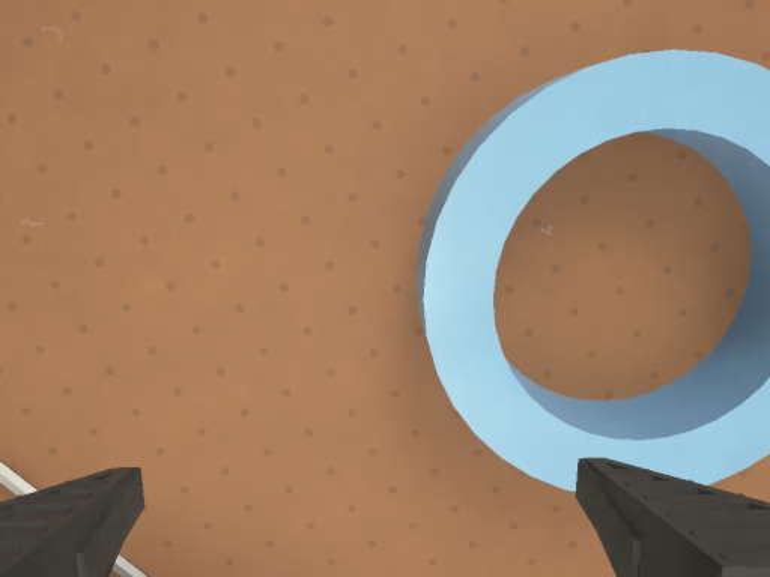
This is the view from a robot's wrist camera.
> To get the tool pointing straight at the roll of tape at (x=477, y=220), which way do I go and by how much? Reply in plain English.
The horizontal and vertical correction to target the roll of tape is 2.7 cm to the right and 5.0 cm up.
> Still short of the point at (x=513, y=552) after the jaws advance 2.3 cm straight ahead? Reply YES or NO.
YES
> What's the offset between my fingertips and the point at (x=555, y=549), per axis of my own frame? Reply in plain English.
To bring the fingertips to the point at (x=555, y=549), the gripper must move 5.9 cm to the right, 5.5 cm down and 5.1 cm forward.
> How far is the roll of tape beyond where the jaws currently end, along the gripper axis? Reply in plain English.
Ignoring sideways offset, the roll of tape is ahead of the fingertips along the gripper's axis by 2.7 cm.
> What's the approach-axis offset to the point at (x=528, y=160) from the fingertips? Reply in plain English.
Counting only the direction the gripper points, the point at (x=528, y=160) is ahead of the jaw tips by 2.7 cm.
> aligned with the point at (x=513, y=552) within 4.1 cm? Reply YES or NO.
NO
> Sideways and up-down adjustment to point the claw at the point at (x=528, y=160)? Reply in plain English.
In the plane at right angles to the fingers, the tool must move to align with the point at (x=528, y=160) by 3.8 cm to the right and 6.3 cm up.
